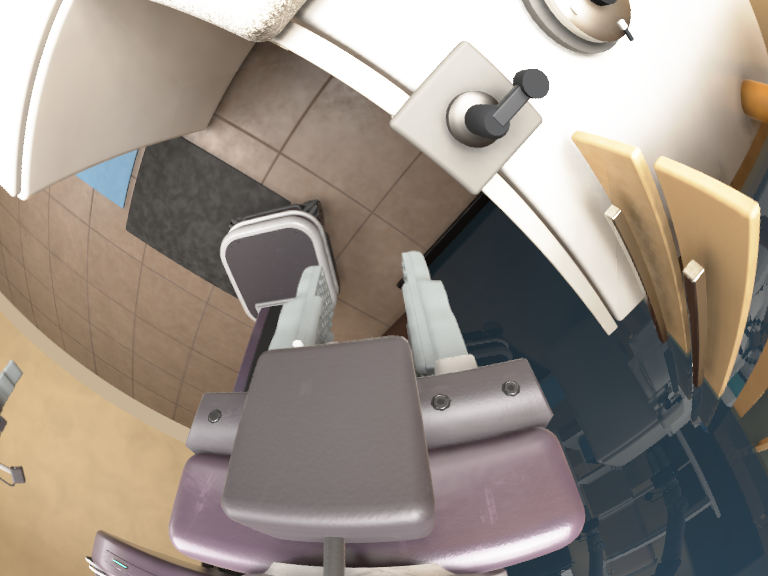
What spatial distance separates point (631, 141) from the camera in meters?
0.240

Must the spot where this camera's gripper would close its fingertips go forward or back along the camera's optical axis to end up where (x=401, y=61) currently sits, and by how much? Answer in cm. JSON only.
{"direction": "forward", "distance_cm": 4.9}

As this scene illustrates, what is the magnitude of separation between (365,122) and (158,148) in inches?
35.58

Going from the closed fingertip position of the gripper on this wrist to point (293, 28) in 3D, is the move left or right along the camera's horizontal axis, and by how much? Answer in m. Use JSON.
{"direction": "left", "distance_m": 0.069}

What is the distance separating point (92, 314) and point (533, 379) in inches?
99.31

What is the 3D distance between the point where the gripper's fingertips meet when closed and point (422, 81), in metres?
0.194

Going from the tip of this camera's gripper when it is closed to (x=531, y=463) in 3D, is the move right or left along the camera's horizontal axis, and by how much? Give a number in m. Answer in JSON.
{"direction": "right", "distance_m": 0.040}

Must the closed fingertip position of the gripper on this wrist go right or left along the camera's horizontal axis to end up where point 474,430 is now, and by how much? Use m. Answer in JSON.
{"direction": "right", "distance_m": 0.030}

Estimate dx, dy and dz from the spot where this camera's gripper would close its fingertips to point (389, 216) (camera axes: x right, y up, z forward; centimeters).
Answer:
(3.2, 29.3, 104.9)

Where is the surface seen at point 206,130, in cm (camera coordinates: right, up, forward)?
(-71.3, 63.3, 92.7)

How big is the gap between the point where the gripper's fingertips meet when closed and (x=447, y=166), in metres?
0.157

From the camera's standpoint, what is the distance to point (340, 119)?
3.185ft

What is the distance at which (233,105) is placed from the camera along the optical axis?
889mm

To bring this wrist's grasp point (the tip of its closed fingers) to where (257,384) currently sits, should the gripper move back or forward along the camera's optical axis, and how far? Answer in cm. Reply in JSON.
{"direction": "back", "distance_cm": 10.9}

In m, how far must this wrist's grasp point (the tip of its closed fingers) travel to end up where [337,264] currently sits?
1.185

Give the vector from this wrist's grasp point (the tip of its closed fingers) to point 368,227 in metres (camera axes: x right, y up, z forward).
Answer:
(-0.055, 0.251, 1.072)

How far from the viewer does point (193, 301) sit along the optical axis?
1.388m

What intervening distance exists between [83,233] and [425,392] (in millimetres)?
2056

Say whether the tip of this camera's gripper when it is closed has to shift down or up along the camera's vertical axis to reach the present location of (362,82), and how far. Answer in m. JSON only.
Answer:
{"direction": "up", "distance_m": 0.175}

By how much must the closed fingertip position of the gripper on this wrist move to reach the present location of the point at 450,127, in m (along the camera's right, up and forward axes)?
(0.066, 0.132, 0.064)
